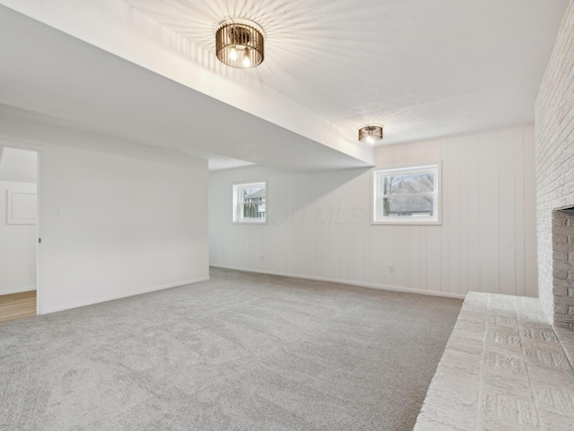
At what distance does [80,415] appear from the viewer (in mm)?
1884

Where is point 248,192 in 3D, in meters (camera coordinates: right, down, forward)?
(-0.90, -0.55, 7.40)

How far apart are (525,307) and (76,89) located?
4380 millimetres

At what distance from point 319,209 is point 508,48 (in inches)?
162

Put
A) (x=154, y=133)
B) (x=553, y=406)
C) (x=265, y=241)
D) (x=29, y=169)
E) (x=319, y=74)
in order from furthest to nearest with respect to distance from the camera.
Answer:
1. (x=265, y=241)
2. (x=29, y=169)
3. (x=154, y=133)
4. (x=319, y=74)
5. (x=553, y=406)

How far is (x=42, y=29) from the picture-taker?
5.33 feet

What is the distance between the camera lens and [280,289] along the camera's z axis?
5246 millimetres

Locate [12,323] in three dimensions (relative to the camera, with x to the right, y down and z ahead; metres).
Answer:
(-3.07, 1.21, 3.58)

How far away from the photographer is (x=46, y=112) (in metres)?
2.93

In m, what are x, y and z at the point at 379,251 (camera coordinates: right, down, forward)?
(1.61, 0.63, 5.27)

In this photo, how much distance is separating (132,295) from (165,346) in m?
2.35

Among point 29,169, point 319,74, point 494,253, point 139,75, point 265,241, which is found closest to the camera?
point 139,75

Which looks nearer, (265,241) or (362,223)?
(362,223)

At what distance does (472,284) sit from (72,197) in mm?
5774

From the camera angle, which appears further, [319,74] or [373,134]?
[373,134]

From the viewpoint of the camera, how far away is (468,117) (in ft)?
12.3

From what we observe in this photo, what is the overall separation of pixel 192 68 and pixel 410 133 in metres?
3.32

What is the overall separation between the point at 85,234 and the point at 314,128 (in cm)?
347

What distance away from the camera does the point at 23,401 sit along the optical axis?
204cm

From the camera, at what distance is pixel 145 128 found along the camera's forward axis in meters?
3.34

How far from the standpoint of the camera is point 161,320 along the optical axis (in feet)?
11.9

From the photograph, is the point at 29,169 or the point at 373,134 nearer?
the point at 373,134

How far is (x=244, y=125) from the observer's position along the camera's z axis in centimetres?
313
